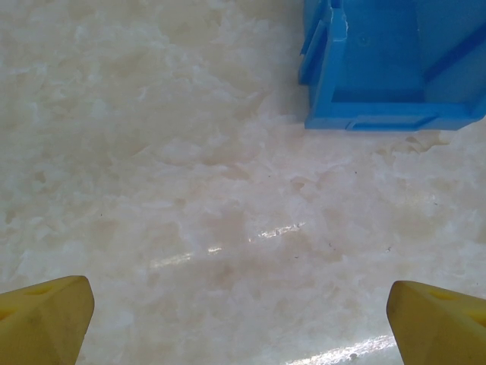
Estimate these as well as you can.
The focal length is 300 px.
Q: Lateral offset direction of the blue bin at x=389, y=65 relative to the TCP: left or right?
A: Right.
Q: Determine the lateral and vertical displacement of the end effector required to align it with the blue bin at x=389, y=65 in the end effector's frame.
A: 6.5 inches right, 1.9 inches up.
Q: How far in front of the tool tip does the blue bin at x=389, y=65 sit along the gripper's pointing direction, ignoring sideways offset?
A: 11.3 inches.
